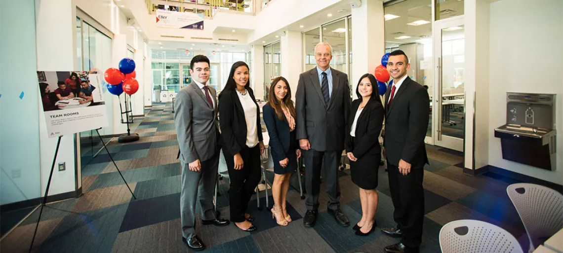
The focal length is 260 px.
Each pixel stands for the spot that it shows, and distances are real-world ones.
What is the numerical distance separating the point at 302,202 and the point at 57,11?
148 inches

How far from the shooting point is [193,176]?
2307 mm

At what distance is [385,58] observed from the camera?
508cm

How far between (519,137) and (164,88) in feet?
62.9

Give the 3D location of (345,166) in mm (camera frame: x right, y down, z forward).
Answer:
(1113, 700, 4539)

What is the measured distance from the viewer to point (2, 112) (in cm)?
270

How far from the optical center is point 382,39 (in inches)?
228

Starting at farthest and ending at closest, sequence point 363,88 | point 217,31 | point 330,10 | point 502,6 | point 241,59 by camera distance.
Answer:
point 241,59, point 217,31, point 330,10, point 502,6, point 363,88

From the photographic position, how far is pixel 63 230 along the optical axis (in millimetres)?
2646

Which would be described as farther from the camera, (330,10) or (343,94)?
(330,10)

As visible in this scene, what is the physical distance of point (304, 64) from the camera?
9.71 m

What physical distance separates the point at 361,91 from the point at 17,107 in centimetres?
366

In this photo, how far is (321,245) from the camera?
2.33 metres

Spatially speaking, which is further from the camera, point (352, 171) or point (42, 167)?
point (42, 167)

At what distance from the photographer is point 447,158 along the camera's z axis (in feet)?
16.1

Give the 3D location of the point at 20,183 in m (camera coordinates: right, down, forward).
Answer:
(-2.91, 0.63, 2.93)

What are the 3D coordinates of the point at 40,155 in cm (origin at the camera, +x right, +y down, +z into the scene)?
(-288, 34, 314)

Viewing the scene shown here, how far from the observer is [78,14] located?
4211 millimetres

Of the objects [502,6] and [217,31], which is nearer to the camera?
[502,6]

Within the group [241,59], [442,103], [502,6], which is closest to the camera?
[502,6]

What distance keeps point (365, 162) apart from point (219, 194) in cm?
209

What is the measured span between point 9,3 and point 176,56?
16060 mm

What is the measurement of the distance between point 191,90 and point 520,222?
11.3ft
